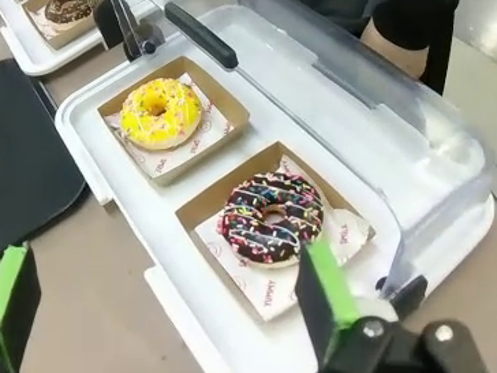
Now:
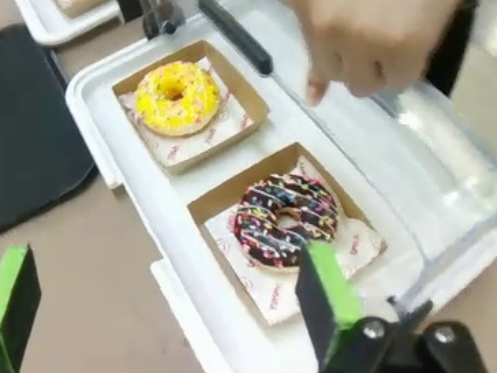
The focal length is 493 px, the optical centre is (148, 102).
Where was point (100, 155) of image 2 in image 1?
[90, 174]
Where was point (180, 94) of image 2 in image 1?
[163, 109]
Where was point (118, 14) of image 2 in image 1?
[100, 40]
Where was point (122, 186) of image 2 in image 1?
[112, 201]
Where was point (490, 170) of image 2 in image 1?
[465, 138]
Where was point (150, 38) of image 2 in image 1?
[132, 60]
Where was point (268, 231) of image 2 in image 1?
[254, 228]
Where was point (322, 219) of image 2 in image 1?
[307, 211]
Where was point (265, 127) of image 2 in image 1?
[248, 132]
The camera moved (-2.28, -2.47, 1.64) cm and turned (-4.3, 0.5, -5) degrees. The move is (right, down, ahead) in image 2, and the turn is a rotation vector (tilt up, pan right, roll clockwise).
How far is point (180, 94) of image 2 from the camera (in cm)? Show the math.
Match in image 1: (163, 109)
Lens distortion: small
With the camera's turn undone = (163, 109) rotated by (4.3, -0.5, 5) degrees = (160, 73)
Parallax in y = 73 - 94 = -21 px
Pixels from centre = 73 - 102 = -29 px
Depth = (focal length * move down - pixels from centre * move ahead) / parallax = (493 * (-2.47) - (-29) * 1.64) / (-21) = (-1217.71 - (-47.56)) / (-21) = -1170.15 / (-21) = 55.7 cm
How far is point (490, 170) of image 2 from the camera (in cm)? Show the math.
Match in image 1: (465, 138)
Lens distortion: too large to triangulate
Depth by eye ~ 27.5 cm
